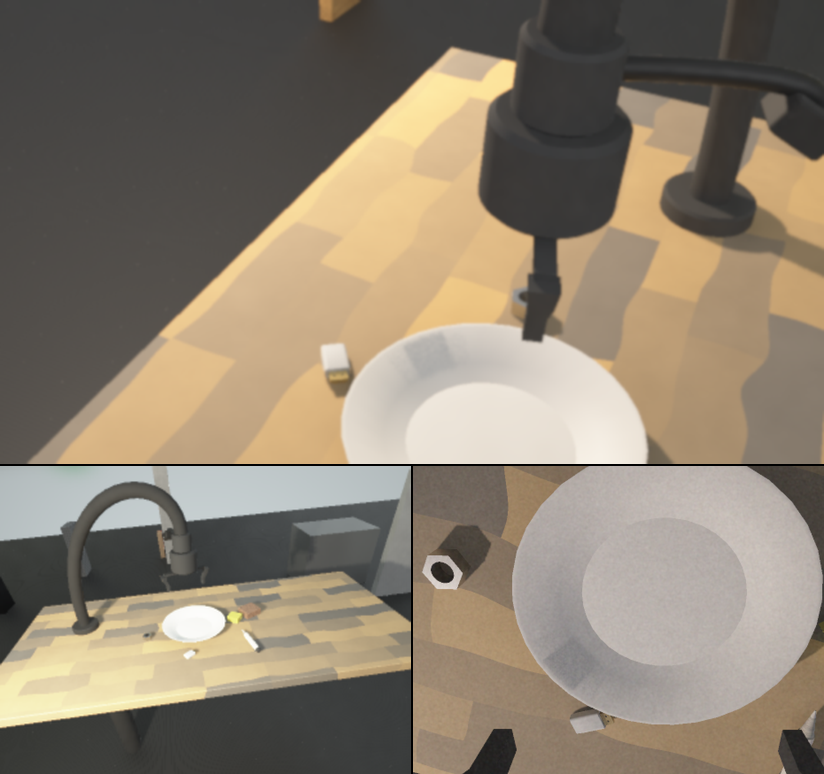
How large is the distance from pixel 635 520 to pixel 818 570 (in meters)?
0.123

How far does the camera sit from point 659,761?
1.257ft

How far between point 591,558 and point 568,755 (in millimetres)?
208

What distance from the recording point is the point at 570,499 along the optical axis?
247mm

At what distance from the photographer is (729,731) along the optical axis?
356 mm

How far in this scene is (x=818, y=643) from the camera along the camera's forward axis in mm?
302

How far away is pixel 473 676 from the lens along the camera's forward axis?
0.353 metres

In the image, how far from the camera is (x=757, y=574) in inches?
10.73

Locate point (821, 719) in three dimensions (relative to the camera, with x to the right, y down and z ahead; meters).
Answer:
(0.177, 0.087, 0.339)

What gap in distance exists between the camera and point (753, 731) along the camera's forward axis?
35.3cm

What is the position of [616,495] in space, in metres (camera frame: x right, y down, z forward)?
(-0.001, -0.078, 0.250)

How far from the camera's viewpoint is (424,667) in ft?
1.158

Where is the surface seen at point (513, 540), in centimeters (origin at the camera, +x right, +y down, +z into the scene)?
(-7.4, -5.6, 28.7)

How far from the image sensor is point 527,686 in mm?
353
